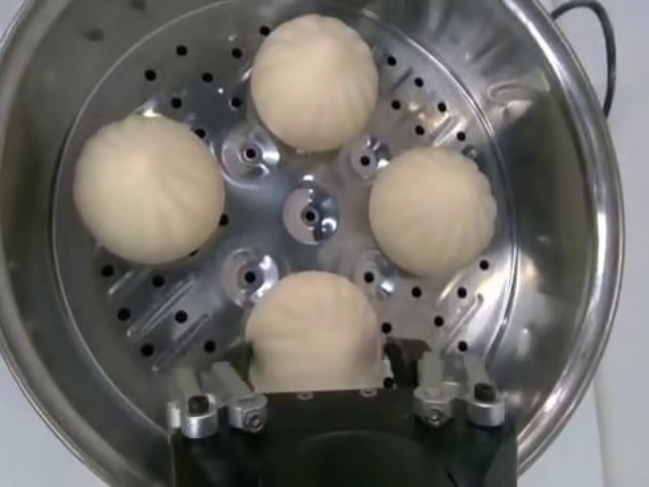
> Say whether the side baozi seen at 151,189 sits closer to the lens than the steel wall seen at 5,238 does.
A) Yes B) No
B) No
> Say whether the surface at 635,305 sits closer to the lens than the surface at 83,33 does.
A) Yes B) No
B) No
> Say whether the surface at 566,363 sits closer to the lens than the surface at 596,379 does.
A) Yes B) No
A) Yes
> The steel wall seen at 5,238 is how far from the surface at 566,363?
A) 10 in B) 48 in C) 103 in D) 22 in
A) 10 in
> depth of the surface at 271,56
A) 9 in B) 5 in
A) 9 in
